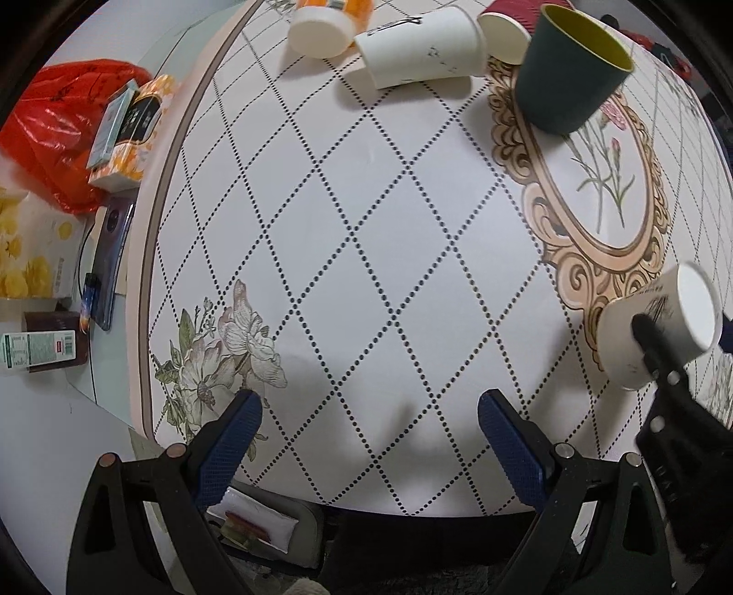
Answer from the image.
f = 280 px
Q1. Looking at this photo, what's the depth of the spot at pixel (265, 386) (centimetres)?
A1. Around 19.9 centimeters

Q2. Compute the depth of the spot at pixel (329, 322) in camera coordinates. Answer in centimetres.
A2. Around 19.1 centimeters

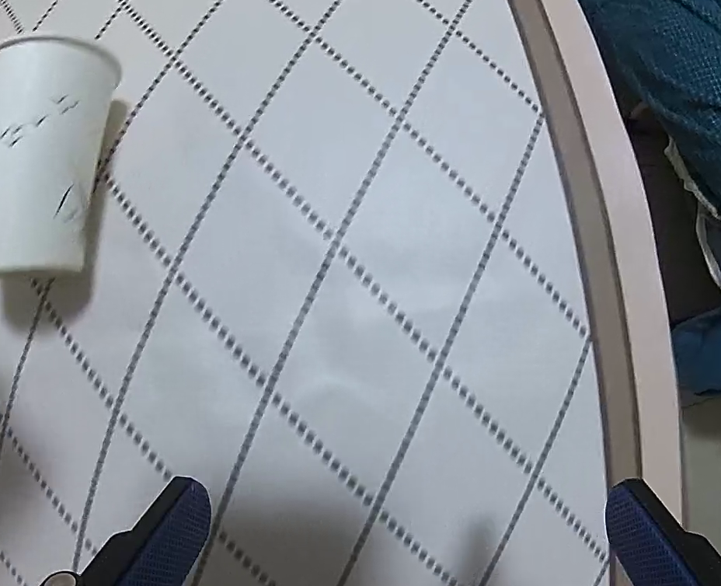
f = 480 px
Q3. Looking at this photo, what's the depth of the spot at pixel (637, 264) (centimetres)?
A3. Around 19.7 centimeters

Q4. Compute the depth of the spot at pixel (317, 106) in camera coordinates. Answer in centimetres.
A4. Around 20.1 centimeters

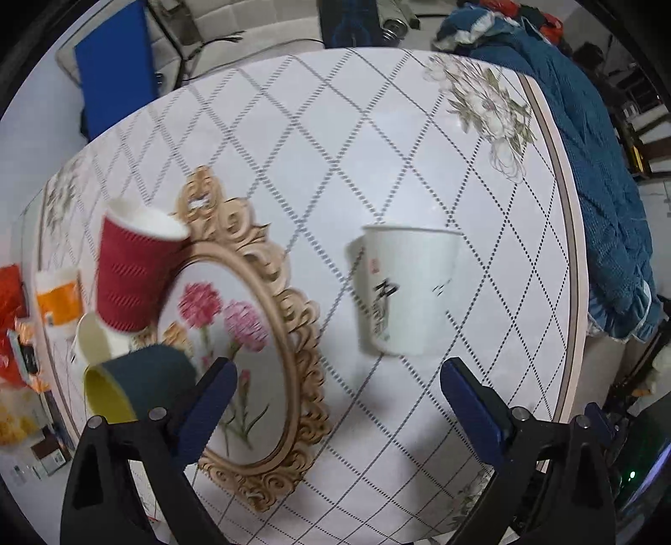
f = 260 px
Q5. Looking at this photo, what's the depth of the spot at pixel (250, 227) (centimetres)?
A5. Around 21.8 centimeters

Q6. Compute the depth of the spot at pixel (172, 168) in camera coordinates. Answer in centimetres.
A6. Around 21.5 centimeters

